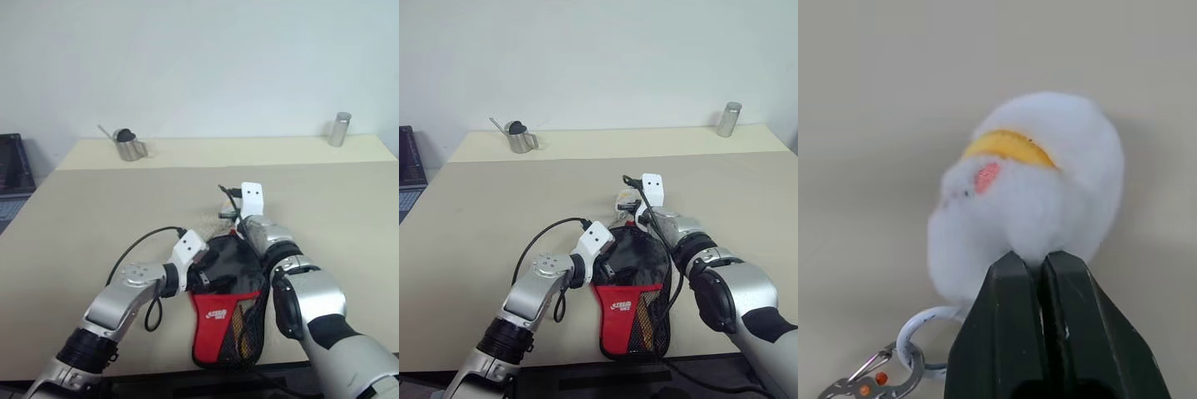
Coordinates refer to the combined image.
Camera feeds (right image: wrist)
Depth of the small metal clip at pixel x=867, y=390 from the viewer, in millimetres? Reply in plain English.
Relative to the camera, the small metal clip at pixel x=867, y=390 sits at a depth of 118 millimetres.
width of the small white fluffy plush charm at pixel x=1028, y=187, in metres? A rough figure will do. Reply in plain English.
The small white fluffy plush charm at pixel x=1028, y=187 is roughly 0.05 metres across.
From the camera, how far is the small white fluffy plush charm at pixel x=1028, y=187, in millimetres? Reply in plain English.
In camera coordinates, the small white fluffy plush charm at pixel x=1028, y=187 has a depth of 89 millimetres.
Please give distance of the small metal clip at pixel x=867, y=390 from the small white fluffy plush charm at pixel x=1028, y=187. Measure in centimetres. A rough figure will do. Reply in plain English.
The Euclidean distance from the small metal clip at pixel x=867, y=390 to the small white fluffy plush charm at pixel x=1028, y=187 measures 7 centimetres.
